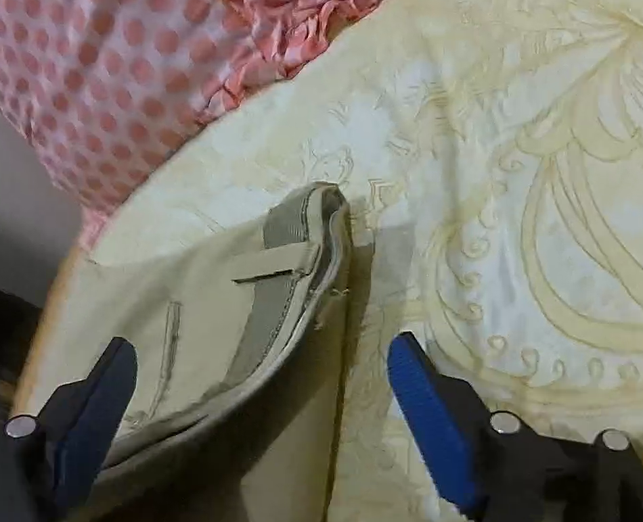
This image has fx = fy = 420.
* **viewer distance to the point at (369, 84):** 22.1 cm
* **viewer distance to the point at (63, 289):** 56.4 cm
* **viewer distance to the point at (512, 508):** 5.6 cm
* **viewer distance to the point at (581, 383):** 8.8 cm
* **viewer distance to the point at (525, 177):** 12.7 cm
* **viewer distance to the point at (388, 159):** 18.2 cm
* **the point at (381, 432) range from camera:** 12.4 cm
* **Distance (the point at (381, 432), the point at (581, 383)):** 6.3 cm
